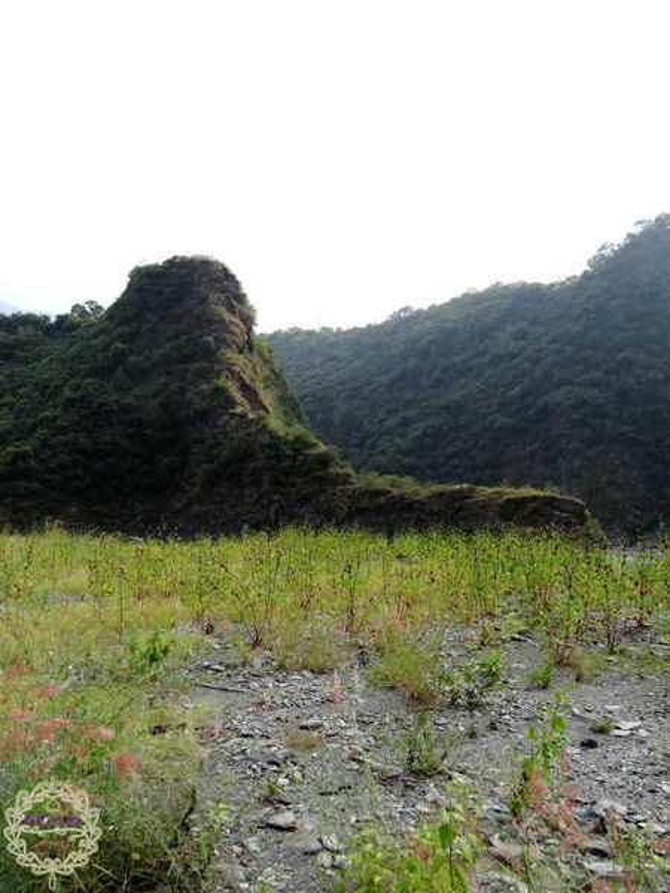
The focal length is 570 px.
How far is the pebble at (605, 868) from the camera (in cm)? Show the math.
Edge pixels: (584, 867), (622, 868)
True size ≈ 17.2 cm
Size in pixels = √((622 - 584)² + (868 - 867)²) = 38 px
Distance = focal length · true size / size in pixels = 570 · 17.2 / 38 = 258.0 cm
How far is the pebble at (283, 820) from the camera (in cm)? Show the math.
Edge pixels: (265, 821), (297, 821)
True size ≈ 17.1 cm
Size in pixels = 297 - 265 = 32 px
Distance = focal length · true size / size in pixels = 570 · 17.1 / 32 = 304.6 cm
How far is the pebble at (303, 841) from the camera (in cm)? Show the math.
Edge pixels: (285, 843), (321, 843)
True size ≈ 18.2 cm
Size in pixels = 321 - 285 = 36 px
Distance = focal length · true size / size in pixels = 570 · 18.2 / 36 = 288.2 cm
